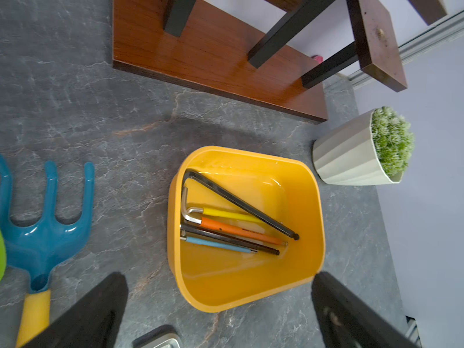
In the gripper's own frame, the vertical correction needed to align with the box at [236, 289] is 13 centimetres down.
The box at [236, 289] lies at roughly 23 centimetres from the camera.
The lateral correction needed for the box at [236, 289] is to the right.
